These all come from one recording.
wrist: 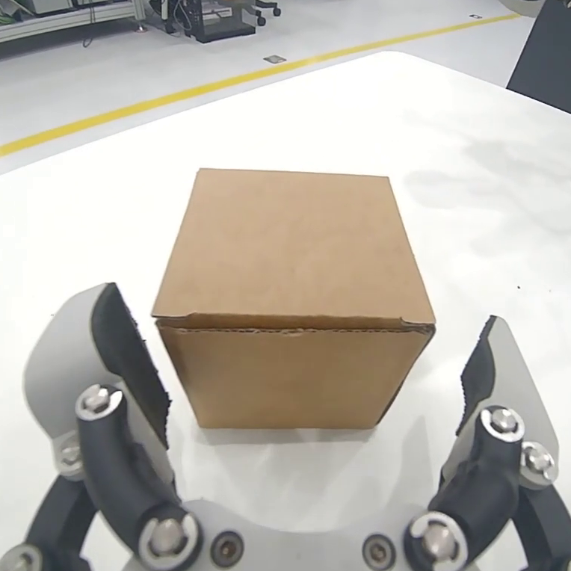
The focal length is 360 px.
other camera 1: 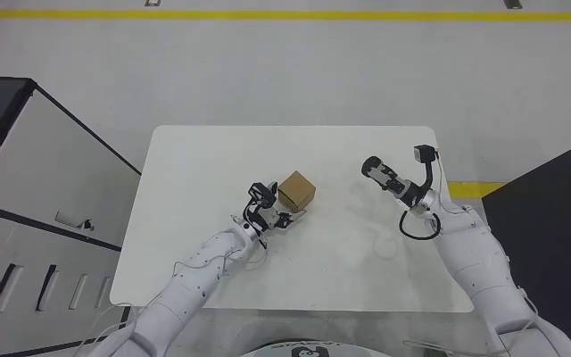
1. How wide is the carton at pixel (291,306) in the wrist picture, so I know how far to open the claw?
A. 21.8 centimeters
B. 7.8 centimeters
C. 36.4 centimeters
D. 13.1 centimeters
B.
